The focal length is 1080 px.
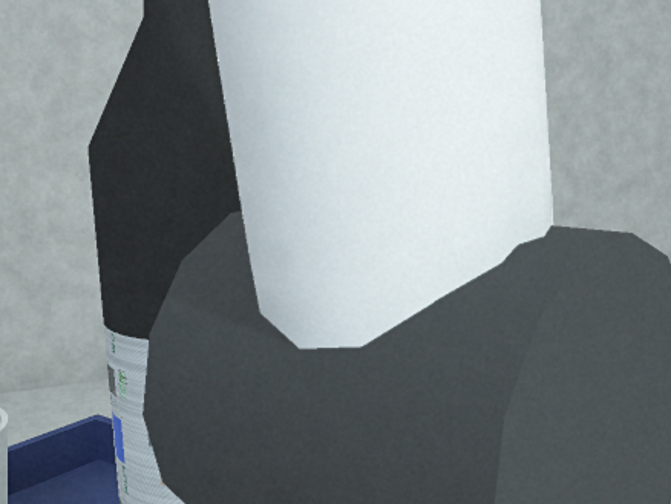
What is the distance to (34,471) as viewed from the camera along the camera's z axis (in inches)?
26.33

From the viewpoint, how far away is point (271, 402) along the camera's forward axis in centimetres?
28.7

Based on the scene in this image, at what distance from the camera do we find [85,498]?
0.65 metres

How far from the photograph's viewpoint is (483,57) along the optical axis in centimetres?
25.7

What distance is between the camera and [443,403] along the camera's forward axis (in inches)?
10.00

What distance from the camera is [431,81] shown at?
0.833 feet

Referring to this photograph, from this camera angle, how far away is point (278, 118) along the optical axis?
263 millimetres

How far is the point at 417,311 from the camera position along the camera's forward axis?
0.886 feet

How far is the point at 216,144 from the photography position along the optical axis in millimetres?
429
